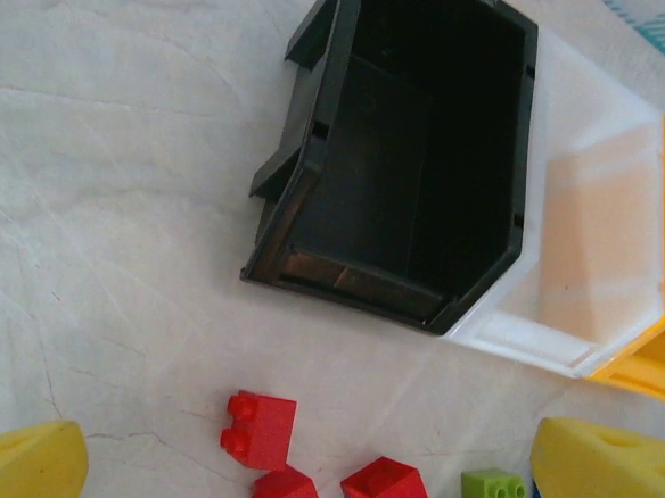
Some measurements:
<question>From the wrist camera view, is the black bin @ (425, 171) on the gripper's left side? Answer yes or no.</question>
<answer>no</answer>
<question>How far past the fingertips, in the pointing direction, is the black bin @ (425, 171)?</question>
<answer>approximately 23.1 centimeters</answer>
